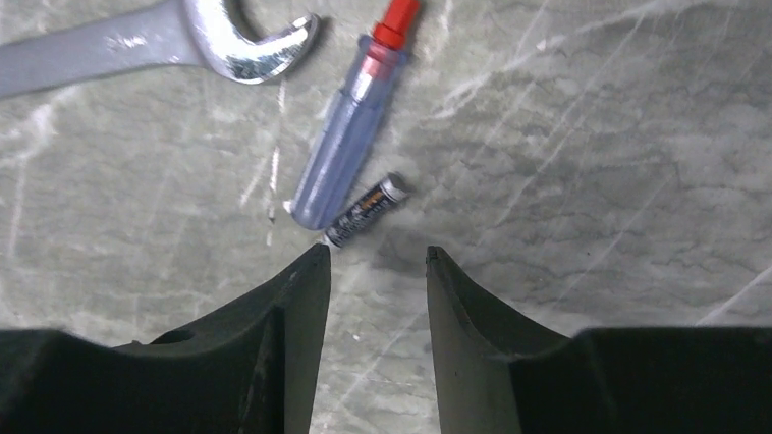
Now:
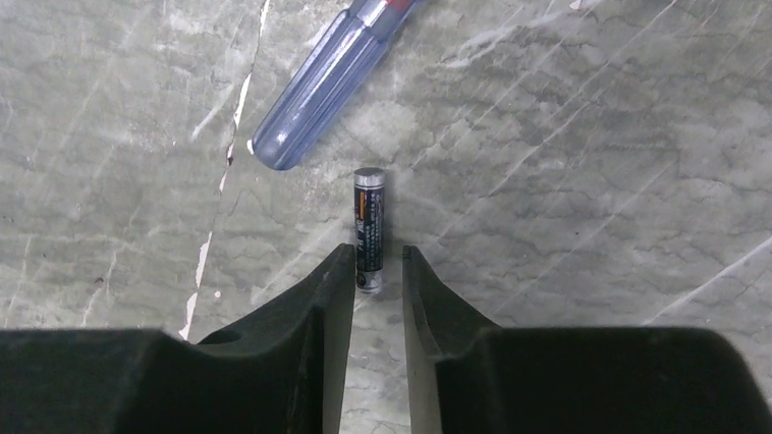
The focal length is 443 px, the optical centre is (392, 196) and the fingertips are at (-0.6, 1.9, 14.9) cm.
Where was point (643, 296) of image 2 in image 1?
[671, 311]
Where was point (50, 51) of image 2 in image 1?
[135, 151]
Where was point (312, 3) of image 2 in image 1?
[317, 83]
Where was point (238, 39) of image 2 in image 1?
[265, 121]
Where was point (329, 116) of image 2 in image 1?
[347, 176]
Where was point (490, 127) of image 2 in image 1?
[485, 165]
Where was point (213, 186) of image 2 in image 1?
[262, 243]
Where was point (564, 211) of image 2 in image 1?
[571, 234]
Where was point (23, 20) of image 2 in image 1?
[116, 132]
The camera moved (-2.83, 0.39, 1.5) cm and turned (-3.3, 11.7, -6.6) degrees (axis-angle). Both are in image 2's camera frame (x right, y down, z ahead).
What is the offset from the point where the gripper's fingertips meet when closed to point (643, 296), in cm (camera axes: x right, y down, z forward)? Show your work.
Same point in image 1: (671, 311)
Lens distortion: small
With the camera's turn undone = (671, 311) rotated by (3.3, -11.7, 6.6) degrees = (543, 298)
Shift in x = 543 - 643 = -100 px
Pixels from centre = 543 - 392 = 151 px
Depth = (focal length * move right - pixels from centre * move ahead) / shift = (443 * (-2.83) - 151 * 1.5) / (-100) = (-1253.69 - 226.5) / (-100) = -1480.19 / (-100) = 14.8 cm
Right of the camera = (x - centre x) * depth / focal length = (643 - 392) * 14.8 / 443 = 8.4 cm
Down from the camera = (y - centre y) * depth / focal length = (296 - 196) * 14.8 / 443 = 3.3 cm
From the fingertips = (right, down, depth) - fingertips = (8.4, 3.3, 14.8) - (-0.6, 1.9, 14.9) = (9.0, 1.4, -0.1) cm
Between the fingers? no
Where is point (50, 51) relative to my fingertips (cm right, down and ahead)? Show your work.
Same point in image 1: (135, 151)
Lens distortion: small
With the camera's turn undone = (135, 151) rotated by (3.3, -11.7, 6.6) degrees = (2, 75)
Shift in x = 2 - 50 = -48 px
Pixels from centre = 2 - 392 = -390 px
Depth = (focal length * move right - pixels from centre * move ahead) / shift = (443 * (-2.83) - (-390) * 1.5) / (-48) = (-1253.69 - (-585)) / (-48) = -668.69 / (-48) = 13.9 cm
Right of the camera ≈ -10.9 cm
Down from the camera ≈ -4.6 cm
From the fingertips = (right, down, depth) - fingertips = (-10.9, -4.6, 13.9) - (-0.6, 1.9, 14.9) = (-10.3, -6.5, -1.0) cm
Between the fingers? no
